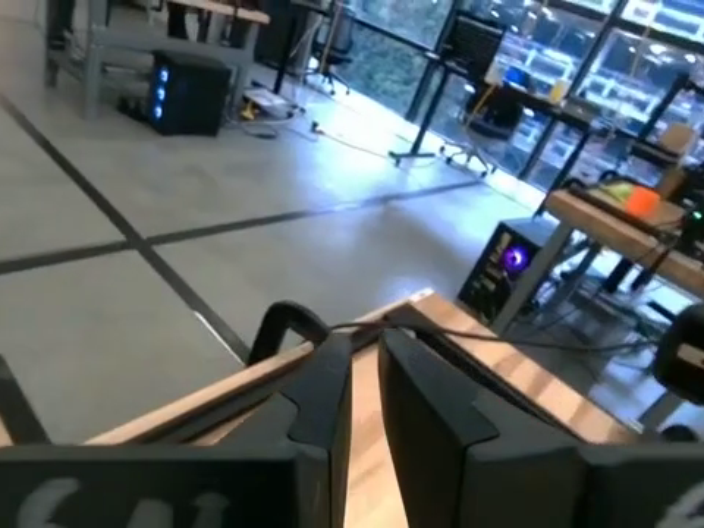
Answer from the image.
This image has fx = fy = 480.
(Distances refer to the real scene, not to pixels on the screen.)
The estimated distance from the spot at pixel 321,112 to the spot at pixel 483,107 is 168 centimetres.
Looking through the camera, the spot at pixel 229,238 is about 240 centimetres away.
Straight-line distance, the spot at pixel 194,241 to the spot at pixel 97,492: 236 centimetres.
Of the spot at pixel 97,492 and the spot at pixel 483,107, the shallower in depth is the spot at pixel 97,492.
